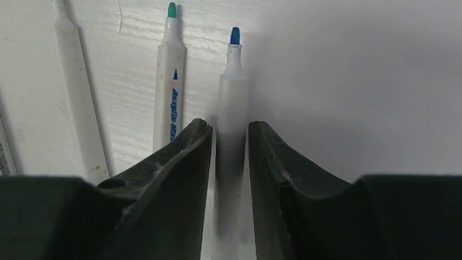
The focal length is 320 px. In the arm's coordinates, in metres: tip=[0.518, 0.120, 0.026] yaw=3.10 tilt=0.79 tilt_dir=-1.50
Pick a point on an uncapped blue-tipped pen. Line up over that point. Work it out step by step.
Uncapped blue-tipped pen: at (232, 90)
Where the gripper would land: (228, 126)
Offset right in the picture ≈ 0.002 m
Offset up in the picture ≈ 0.018 m
Picture right, in the arm's axes = (cos(yaw), sin(yaw)) = (cos(3.10), sin(3.10)) = (-0.999, 0.042)
Picture up, in the arm's axes = (-sin(yaw), cos(yaw)) = (-0.042, -0.999)
Move = offset right · picture right + offset up · picture up = 0.002 · (-0.999, 0.042) + 0.018 · (-0.042, -0.999) = (-0.003, -0.018) m
Target = tip + move = (0.518, 0.120) + (-0.003, -0.018) = (0.515, 0.102) m
Distance to move = √((-0.003)² + (-0.018)²) = 0.018 m
Already lined up (within 0.02 m)? 0.018 < 0.02, so yes
